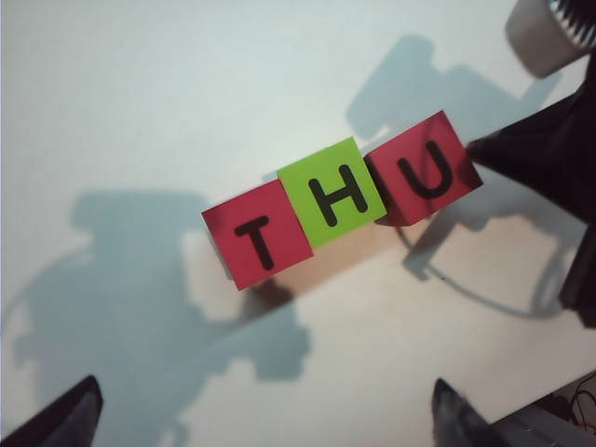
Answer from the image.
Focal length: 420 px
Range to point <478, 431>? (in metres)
It's about 0.080 metres away.
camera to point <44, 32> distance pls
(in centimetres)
29.7 centimetres, roughly.
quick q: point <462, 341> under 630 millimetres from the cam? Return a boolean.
True
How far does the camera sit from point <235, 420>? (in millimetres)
It's about 291 millimetres away.
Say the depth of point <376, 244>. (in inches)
Its depth is about 11.8 inches.
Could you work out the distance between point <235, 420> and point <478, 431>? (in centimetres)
Approximately 24.5 centimetres.
